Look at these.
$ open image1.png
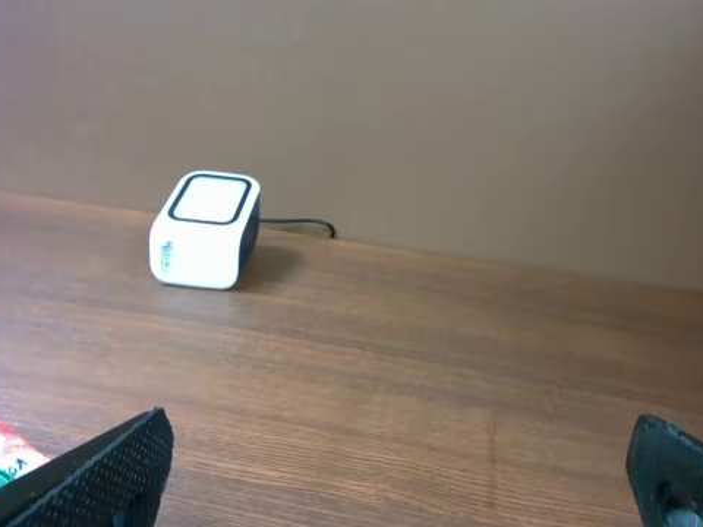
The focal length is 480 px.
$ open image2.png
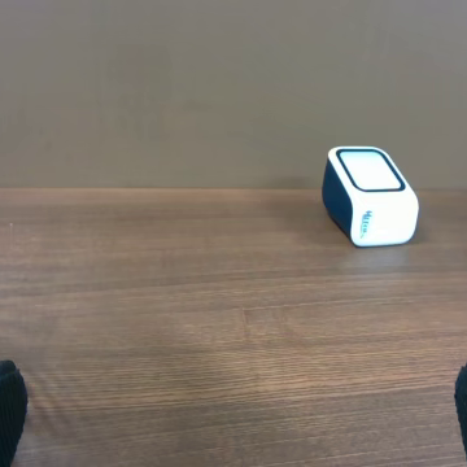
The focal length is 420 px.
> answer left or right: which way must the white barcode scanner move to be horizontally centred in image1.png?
right
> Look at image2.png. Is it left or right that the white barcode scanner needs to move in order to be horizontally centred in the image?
left
